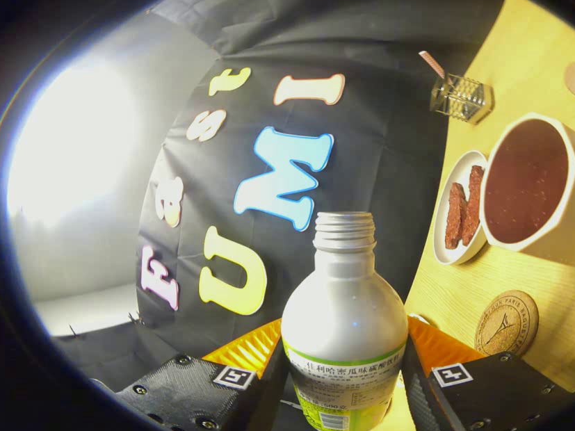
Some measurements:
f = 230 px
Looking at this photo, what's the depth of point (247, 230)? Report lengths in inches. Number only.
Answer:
29.0
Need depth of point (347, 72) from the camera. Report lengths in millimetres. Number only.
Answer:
671
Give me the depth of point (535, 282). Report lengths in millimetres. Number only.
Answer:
85
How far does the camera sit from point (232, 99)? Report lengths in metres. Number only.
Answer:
0.888
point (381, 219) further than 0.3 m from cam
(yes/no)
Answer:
Yes.
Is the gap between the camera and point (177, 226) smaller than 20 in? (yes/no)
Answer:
No.
